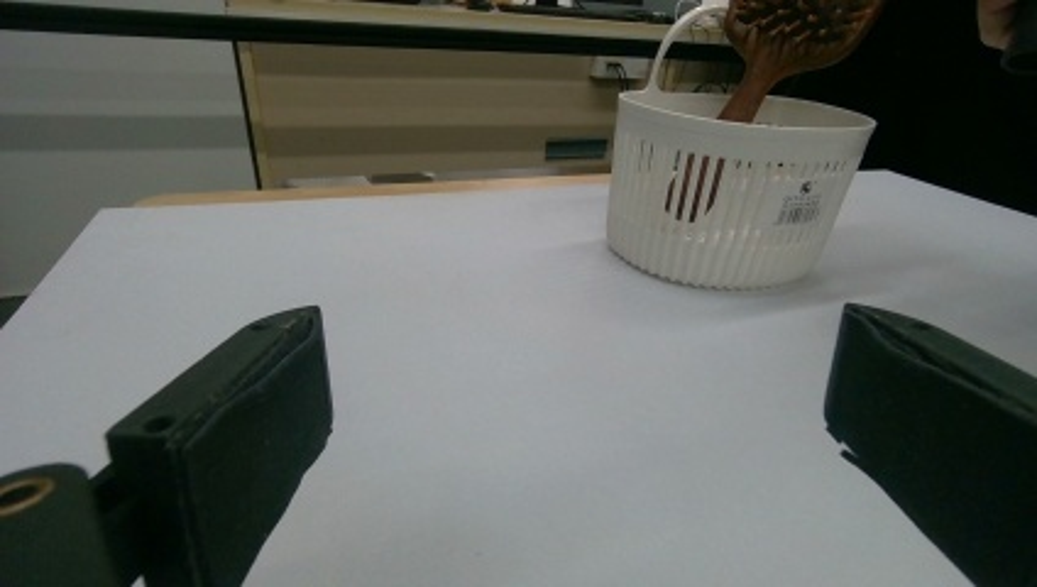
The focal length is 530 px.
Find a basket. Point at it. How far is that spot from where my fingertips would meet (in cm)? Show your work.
Where the fingertips would meet: at (564, 329), depth: about 11.4 cm
Basket: at (730, 189), depth: about 29.4 cm
Ahead = object depth - fingertip depth = 29.4 - 11.4 = 18.0 cm
Right of the fingertips: about 10.7 cm
Down from the fingertips: about -6.5 cm
Straight-line distance = sqrt(ahead^2 + right^2 + down^2) = sqrt(18.0^2 + 10.7^2 + (-6.5)^2) = 21.9 cm
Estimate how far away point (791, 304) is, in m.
0.32
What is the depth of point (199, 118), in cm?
121.1
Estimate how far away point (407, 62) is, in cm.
134.0
